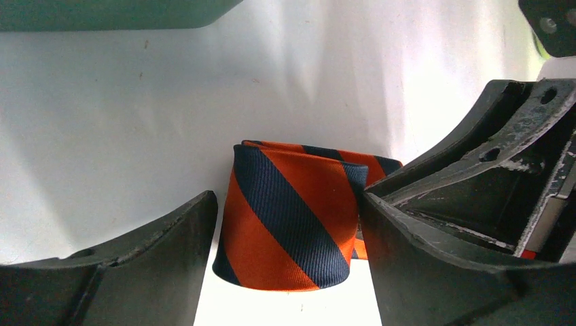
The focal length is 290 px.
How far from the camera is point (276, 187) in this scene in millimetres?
117

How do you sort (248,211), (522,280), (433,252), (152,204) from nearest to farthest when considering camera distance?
(522,280), (433,252), (248,211), (152,204)

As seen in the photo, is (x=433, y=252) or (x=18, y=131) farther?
(x=18, y=131)

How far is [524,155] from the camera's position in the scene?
13.2 centimetres

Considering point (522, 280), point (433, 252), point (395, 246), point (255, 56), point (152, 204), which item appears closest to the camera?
point (522, 280)

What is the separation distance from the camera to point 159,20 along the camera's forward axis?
0.397ft

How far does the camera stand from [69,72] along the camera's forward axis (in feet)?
0.39

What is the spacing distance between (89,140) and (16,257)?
2.04 inches

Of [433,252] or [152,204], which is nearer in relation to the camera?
[433,252]

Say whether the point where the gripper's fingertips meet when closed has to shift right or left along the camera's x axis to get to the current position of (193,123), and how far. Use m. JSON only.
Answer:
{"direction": "left", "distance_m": 0.047}

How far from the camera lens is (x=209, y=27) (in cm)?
15.0

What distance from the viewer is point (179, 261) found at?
10.0cm

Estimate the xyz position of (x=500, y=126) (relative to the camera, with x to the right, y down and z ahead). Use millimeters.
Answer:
(118, -21, 162)

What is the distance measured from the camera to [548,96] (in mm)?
129

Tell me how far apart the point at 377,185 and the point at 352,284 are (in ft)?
0.29

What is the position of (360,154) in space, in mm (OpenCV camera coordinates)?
(49, -6, 202)

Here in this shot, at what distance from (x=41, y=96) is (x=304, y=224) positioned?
0.12 metres

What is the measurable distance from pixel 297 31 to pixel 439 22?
16.5cm

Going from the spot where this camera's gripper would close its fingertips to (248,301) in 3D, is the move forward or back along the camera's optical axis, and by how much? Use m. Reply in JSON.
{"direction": "forward", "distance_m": 0.022}

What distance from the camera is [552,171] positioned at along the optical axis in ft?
0.41

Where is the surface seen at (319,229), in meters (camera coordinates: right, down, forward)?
(0.012, 0.027, 0.121)

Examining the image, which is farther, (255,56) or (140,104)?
(255,56)

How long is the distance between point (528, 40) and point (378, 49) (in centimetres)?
30.4

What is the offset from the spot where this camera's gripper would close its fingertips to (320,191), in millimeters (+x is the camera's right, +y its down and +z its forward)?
(15, -6, -28)

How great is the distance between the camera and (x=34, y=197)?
11.5 centimetres

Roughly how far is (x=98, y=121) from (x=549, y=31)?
0.758 feet

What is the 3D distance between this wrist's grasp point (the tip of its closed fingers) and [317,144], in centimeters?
5.8
